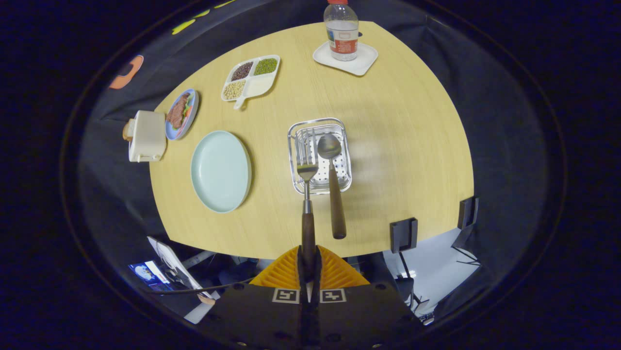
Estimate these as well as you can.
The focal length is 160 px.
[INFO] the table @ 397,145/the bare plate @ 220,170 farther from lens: the bare plate
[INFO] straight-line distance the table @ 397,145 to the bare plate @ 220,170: 386 mm
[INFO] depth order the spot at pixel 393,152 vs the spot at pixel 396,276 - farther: the spot at pixel 396,276
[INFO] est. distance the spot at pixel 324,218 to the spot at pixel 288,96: 300 mm
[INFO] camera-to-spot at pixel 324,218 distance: 289 mm
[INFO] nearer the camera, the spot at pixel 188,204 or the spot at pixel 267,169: the spot at pixel 267,169
